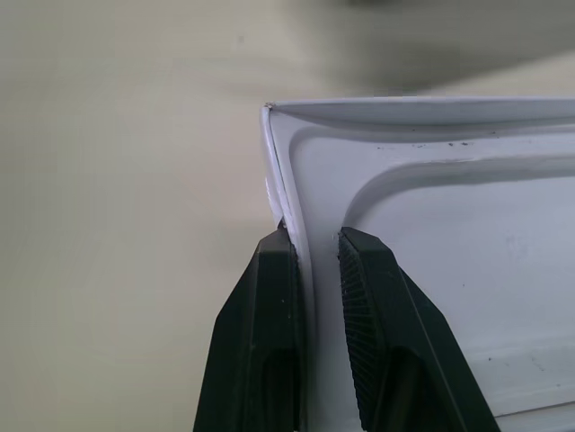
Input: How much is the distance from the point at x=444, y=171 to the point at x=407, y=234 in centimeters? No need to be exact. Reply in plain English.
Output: The actual distance between the point at x=444, y=171 and the point at x=407, y=234 is close to 3 cm.
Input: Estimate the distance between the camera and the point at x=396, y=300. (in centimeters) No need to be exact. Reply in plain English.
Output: The point at x=396, y=300 appears at a camera distance of 7 cm.
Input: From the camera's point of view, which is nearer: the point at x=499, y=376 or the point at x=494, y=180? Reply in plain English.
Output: Of the point at x=499, y=376 and the point at x=494, y=180, the shallower in depth is the point at x=499, y=376.
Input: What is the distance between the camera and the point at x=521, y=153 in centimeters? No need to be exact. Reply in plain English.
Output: The camera is separated from the point at x=521, y=153 by 13 cm.
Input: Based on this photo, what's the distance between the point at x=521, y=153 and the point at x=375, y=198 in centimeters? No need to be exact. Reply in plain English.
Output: Measured in 3D, the distance from the point at x=521, y=153 to the point at x=375, y=198 is 6 cm.
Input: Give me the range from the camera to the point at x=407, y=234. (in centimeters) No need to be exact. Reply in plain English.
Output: From the look of it, the point at x=407, y=234 is 11 cm from the camera.
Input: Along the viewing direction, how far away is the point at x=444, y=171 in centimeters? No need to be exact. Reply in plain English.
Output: The range from the camera to the point at x=444, y=171 is 12 cm.
